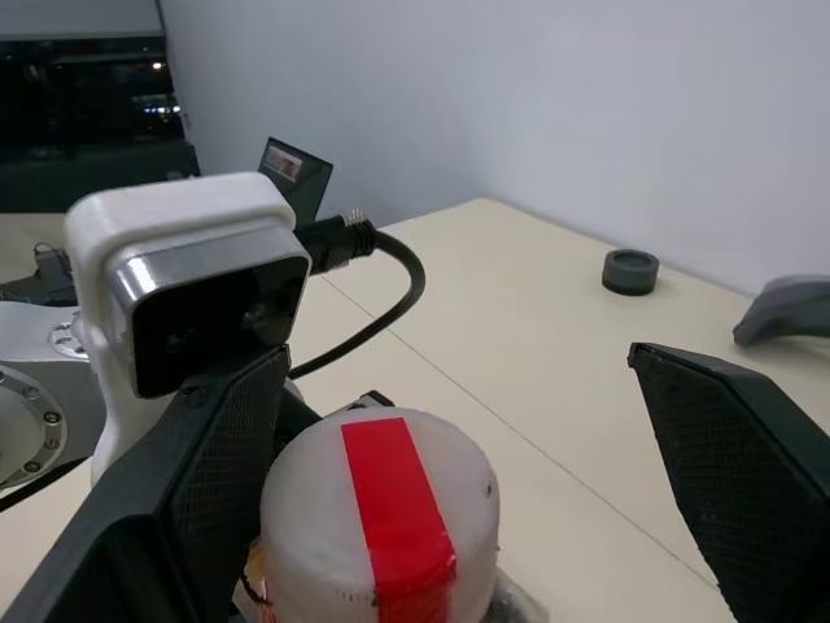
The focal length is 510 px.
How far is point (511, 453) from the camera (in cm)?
36.6
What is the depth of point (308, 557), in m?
0.077
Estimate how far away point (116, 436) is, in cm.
13.3
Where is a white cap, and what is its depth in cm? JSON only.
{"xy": [324, 528], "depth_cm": 8.0}
